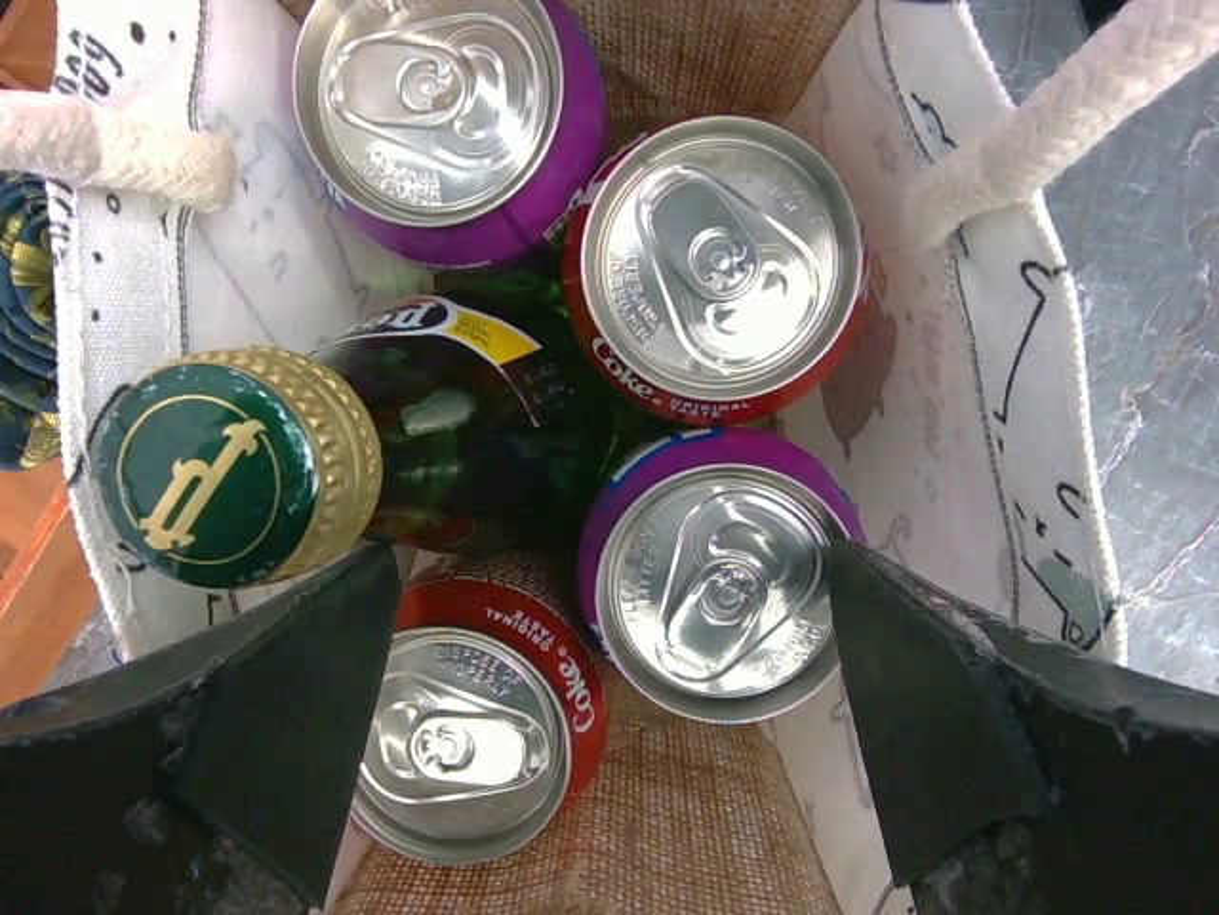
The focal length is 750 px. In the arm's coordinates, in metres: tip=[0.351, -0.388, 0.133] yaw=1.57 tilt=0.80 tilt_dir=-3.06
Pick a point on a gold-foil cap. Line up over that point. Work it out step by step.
Gold-foil cap: at (216, 471)
Spot straight below the gripper: (609, 552)
Error right in the picture: about -0.034 m
Error up in the picture: about 0.023 m
Picture right, in the arm's axes = (cos(yaw), sin(yaw)) = (cos(1.57), sin(1.57)) = (0.001, 1.000)
Picture up, in the arm's axes = (-sin(yaw), cos(yaw)) = (-1.000, 0.001)
Move = error right * picture right + error up * picture up = -0.034 * (0.001, 1.000) + 0.023 * (-1.000, 0.001) = (-0.023, -0.034) m
Goal = tip + move = (0.351, -0.388) + (-0.023, -0.034) = (0.328, -0.422) m
Length of the move = sqrt((-0.023)^2 + (-0.034)^2) = 0.041 m
Lined up before moving (within 0.02 m)? 0.041 >= 0.02, so no
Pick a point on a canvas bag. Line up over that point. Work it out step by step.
Canvas bag: at (913, 391)
Spot straight below the gripper: (609, 552)
Error right in the picture: about 0.066 m
Error up in the picture: about 0.031 m
Picture right, in the arm's axes = (cos(yaw), sin(yaw)) = (cos(1.57), sin(1.57)) = (0.001, 1.000)
Picture up, in the arm's axes = (-sin(yaw), cos(yaw)) = (-1.000, 0.001)
Move = error right * picture right + error up * picture up = 0.066 * (0.001, 1.000) + 0.031 * (-1.000, 0.001) = (-0.031, 0.066) m
Goal = tip + move = (0.351, -0.388) + (-0.031, 0.066) = (0.320, -0.322) m
Length of the move = sqrt((-0.031)^2 + 0.066^2) = 0.073 m
Lined up before moving (within 0.02 m)? 0.073 >= 0.02, so no
